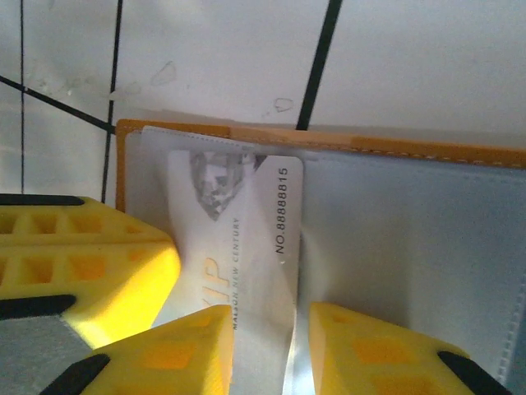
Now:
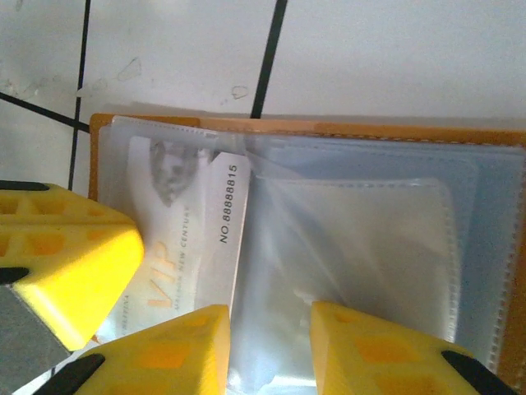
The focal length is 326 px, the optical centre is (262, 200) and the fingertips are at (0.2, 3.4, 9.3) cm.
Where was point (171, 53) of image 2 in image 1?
[208, 59]
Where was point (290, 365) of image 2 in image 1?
out of view
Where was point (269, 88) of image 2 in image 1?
[317, 100]
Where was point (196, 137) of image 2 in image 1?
[234, 148]
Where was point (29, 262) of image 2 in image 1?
[75, 289]
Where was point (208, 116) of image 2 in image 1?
[249, 126]
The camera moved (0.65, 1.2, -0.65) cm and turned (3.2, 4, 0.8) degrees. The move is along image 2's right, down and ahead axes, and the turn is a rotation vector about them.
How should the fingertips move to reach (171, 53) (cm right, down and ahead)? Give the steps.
Match in image 1: (208, 59)
Lens distortion: small
Without the rotation = (208, 59) rotated by (-3.2, -4, -0.8) degrees = (184, 79)
Parallax in y = 79 - 53 = 26 px
Pixels from centre = 79 - 200 = -121 px
Depth = (focal length × move down - pixels from centre × move ahead) / parallax = (326 × 1.2 - (-121) × (-0.65)) / 26 = (391.2 - 78.65) / 26 = 312.55 / 26 = 12.0 cm
Right of the camera = (x - centre x) × depth / focal length = (171 - 262) × 12.0 / 326 = -3.3 cm
Down from the camera = (y - centre y) × depth / focal length = (53 - 200) × 12.0 / 326 = -5.4 cm
From the fingertips = (right, down, depth) - fingertips = (-3.3, -5.4, 12.0) - (0.2, 3.4, 9.3) = (-3.5, -8.8, 2.7) cm
Between the fingers? no
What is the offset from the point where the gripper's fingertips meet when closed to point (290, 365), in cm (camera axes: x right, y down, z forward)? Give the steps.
Match in image 1: out of view, so can't triangulate
Estimated depth ≈ 9.9 cm
Right of the camera = (x - centre x) × depth / focal length = (290 - 262) × 9.9 / 326 = 0.9 cm
Down from the camera = (y - centre y) × depth / focal length = (365 - 200) × 9.9 / 326 = 5.0 cm
From the fingertips = (right, down, depth) - fingertips = (0.9, 5.0, 9.9) - (0.2, 3.4, 9.3) = (0.7, 1.6, 0.6) cm
Between the fingers? maybe
